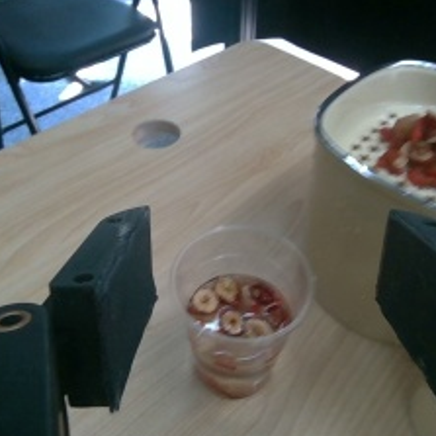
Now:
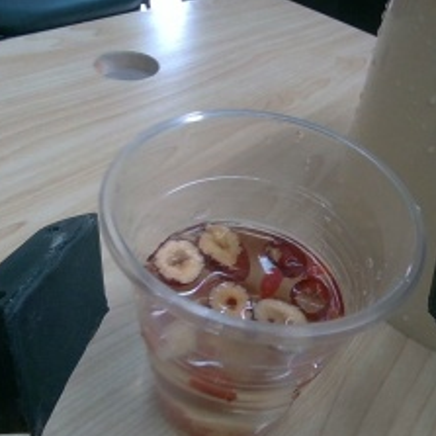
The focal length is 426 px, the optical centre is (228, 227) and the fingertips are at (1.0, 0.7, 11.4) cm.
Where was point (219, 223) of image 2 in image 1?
[226, 276]
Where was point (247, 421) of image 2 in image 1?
[246, 381]
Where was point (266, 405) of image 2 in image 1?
[253, 371]
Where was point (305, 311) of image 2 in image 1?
[272, 324]
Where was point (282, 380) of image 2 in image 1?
[260, 357]
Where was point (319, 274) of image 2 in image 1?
[279, 301]
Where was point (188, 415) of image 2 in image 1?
[216, 380]
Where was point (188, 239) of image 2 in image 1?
[210, 287]
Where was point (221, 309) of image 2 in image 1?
[228, 326]
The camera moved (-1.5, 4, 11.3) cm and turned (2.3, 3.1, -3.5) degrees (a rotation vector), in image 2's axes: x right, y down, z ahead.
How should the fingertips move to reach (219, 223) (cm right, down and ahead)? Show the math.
In image 1: (226, 276)
Lens distortion: small
Without the rotation = (226, 276) rotated by (-2.3, -3.1, 3.5) degrees = (199, 293)
Disparity in y = 293 - 223 = 70 px
Pixels from centre = 293 - 227 = 66 px
Depth = (focal length × move down - pixels from centre × move ahead) / disparity = (426 × 4 - 66 × 11.3) / 70 = (1704 - 745.8) / 70 = 958.2 / 70 = 13.7 cm
Right of the camera = (x - centre x) × depth / focal length = (219 - 228) × 13.7 / 426 = -0.3 cm
Down from the camera = (y - centre y) × depth / focal length = (223 - 227) × 13.7 / 426 = -0.1 cm
Offset = (right, down, depth) - fingertips = (-0.3, -0.1, 13.7) - (1.0, 0.7, 11.4) = (-1.3, -0.8, 2.3) cm
If I closed now, would that point be between the fingertips? no
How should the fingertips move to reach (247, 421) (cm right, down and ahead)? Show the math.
In image 1: (246, 381)
Lens distortion: small
Without the rotation = (246, 381) rotated by (-2.3, -3.1, 3.5) degrees = (213, 401)
Disparity in x = 213 - 247 = -34 px
Pixels from centre = 213 - 228 = -15 px
Depth = (focal length × move right - pixels from centre × move ahead) / disparity = (426 × (-1.5) - (-15) × 11.3) / (-34) = (-639 - (-169.5)) / (-34) = -469.5 / (-34) = 13.8 cm
Right of the camera = (x - centre x) × depth / focal length = (247 - 228) × 13.8 / 426 = 0.6 cm
Down from the camera = (y - centre y) × depth / focal length = (421 - 227) × 13.8 / 426 = 6.3 cm
Offset = (right, down, depth) - fingertips = (0.6, 6.3, 13.8) - (1.0, 0.7, 11.4) = (-0.4, 5.6, 2.4) cm
If I closed now, would that point be between the fingertips? no
